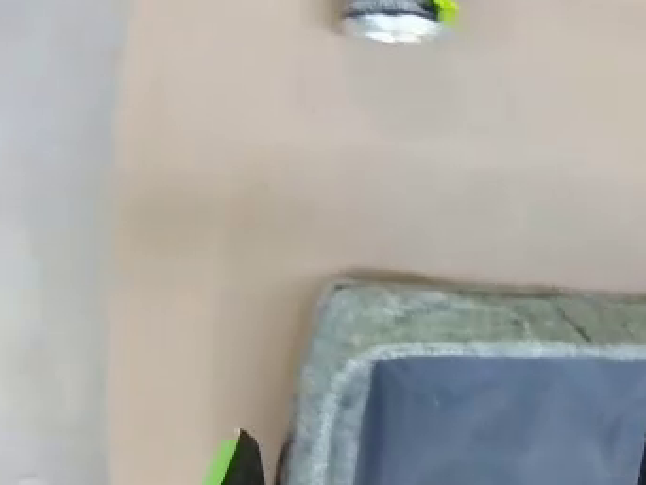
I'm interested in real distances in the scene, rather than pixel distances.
distance pixel (344, 55) and pixel (167, 263)
Answer:
~14 centimetres.
Need the farther of pixel (569, 351) and pixel (187, 221) from the camera.
Answer:
Pixel (187, 221).
Is pixel (499, 338) nearer than 15 centimetres to the camera or not?
Answer:
No.
Pixel (167, 263): more than 20 centimetres from the lens or not?
Answer:
Yes.
Pixel (378, 285) — depth?
Answer:
~36 centimetres.
Please give distance of pixel (187, 221) from pixel (378, 285).
Answer:
~10 centimetres.
what is distance of pixel (176, 8) to the camera
Answer:
~32 centimetres.
Quick one: depth of pixel (344, 55)?
Answer:
~33 centimetres.
